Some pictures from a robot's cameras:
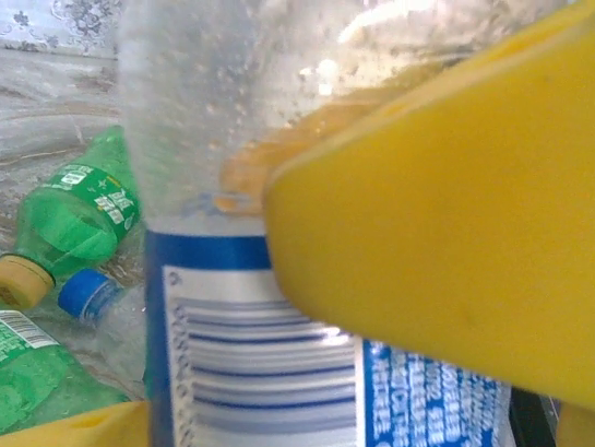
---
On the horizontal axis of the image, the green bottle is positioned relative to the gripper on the left.
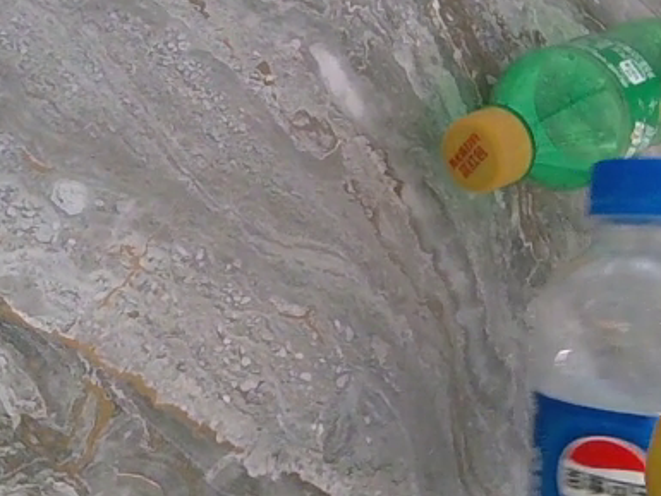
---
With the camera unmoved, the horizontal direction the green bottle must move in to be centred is left.
